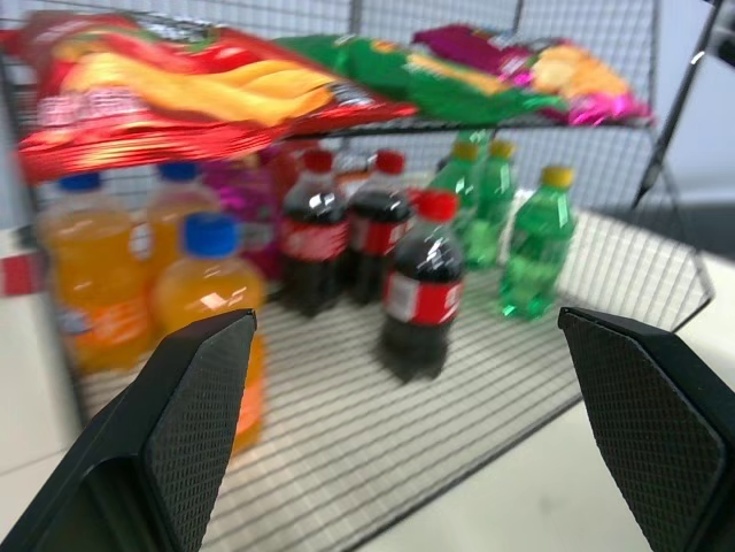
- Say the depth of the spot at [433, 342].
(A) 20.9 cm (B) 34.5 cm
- (B)
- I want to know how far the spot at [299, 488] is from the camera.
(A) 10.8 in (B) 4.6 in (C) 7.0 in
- (A)
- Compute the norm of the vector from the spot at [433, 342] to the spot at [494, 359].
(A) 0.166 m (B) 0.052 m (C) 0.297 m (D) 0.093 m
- (D)
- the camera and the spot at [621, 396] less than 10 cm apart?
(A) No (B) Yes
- (B)
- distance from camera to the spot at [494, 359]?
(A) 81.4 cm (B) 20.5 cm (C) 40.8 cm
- (C)
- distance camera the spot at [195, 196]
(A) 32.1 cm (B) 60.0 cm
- (A)
